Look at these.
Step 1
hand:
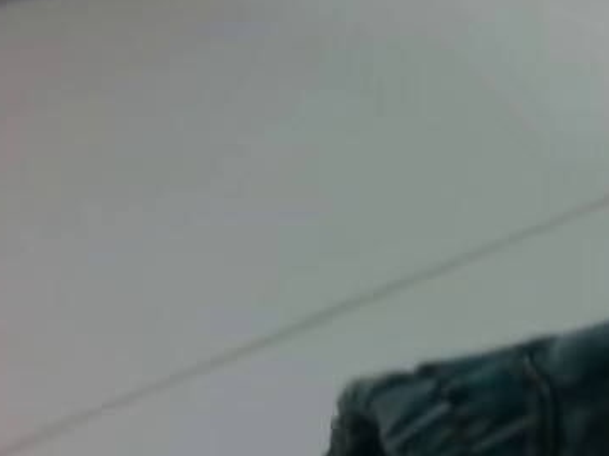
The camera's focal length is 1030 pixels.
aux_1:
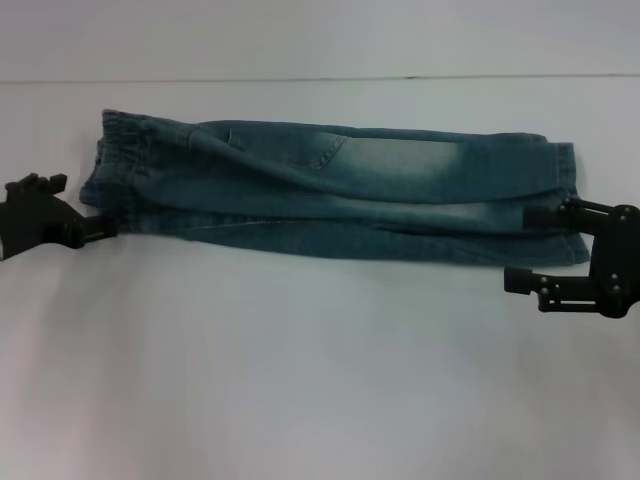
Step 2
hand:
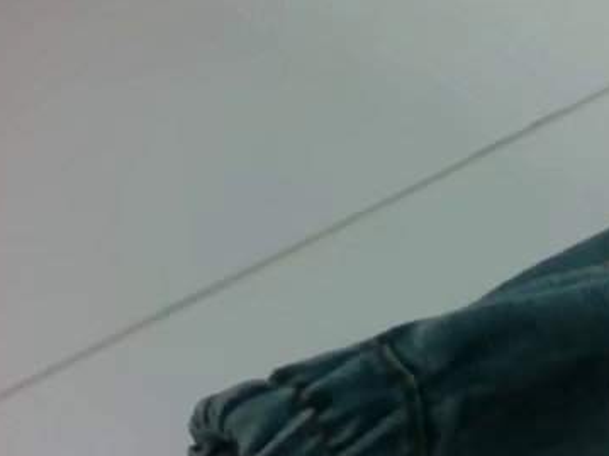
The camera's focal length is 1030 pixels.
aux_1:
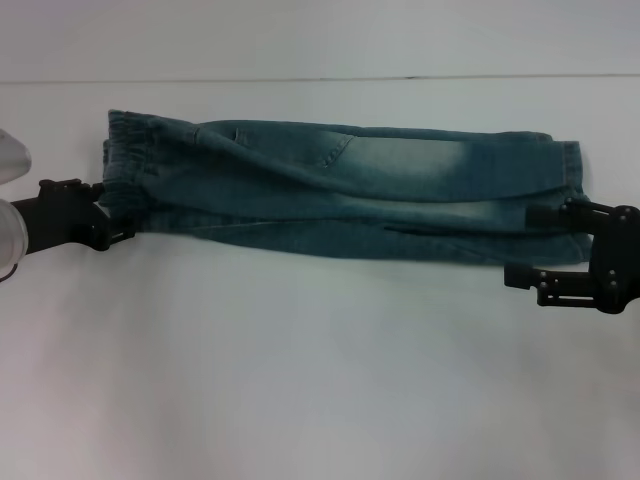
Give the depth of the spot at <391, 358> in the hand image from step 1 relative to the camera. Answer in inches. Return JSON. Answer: {"estimate_in": 13.6}
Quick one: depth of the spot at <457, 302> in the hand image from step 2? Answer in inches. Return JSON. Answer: {"estimate_in": 13.2}
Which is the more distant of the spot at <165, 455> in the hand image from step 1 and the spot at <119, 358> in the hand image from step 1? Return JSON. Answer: {"estimate": "spot at <119, 358> in the hand image from step 1"}
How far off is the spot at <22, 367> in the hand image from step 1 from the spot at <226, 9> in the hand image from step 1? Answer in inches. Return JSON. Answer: {"estimate_in": 16.4}
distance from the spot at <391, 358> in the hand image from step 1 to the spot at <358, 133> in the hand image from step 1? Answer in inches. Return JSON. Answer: {"estimate_in": 7.7}
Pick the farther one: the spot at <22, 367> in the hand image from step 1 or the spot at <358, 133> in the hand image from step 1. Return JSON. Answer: {"estimate": "spot at <358, 133> in the hand image from step 1"}
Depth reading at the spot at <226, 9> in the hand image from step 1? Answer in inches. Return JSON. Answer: {"estimate_in": 29.1}
